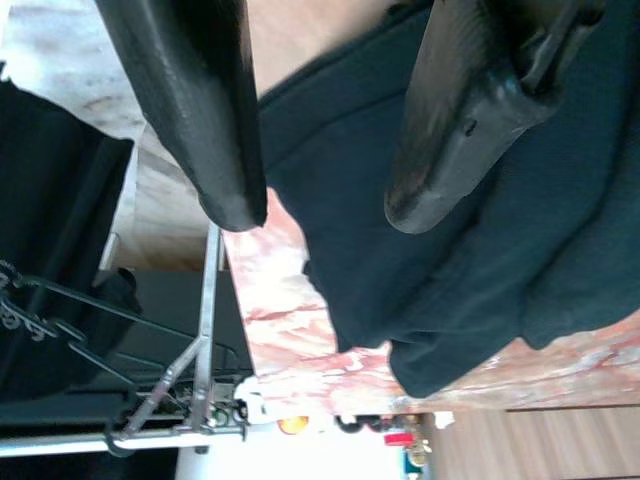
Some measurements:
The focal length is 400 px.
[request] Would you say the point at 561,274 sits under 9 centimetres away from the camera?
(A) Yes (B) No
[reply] (B) No
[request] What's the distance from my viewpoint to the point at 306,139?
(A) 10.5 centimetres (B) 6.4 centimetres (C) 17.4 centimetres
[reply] (C) 17.4 centimetres
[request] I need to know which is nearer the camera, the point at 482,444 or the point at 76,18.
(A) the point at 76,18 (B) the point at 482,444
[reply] (A) the point at 76,18
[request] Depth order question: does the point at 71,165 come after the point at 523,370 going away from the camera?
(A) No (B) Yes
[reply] (B) Yes
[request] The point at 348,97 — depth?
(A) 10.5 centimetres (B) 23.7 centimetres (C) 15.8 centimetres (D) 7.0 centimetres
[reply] (C) 15.8 centimetres
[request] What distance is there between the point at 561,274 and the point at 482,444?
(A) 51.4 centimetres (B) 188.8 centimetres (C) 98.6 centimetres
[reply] (C) 98.6 centimetres
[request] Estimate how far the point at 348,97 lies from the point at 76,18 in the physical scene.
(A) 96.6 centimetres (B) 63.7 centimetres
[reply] (A) 96.6 centimetres
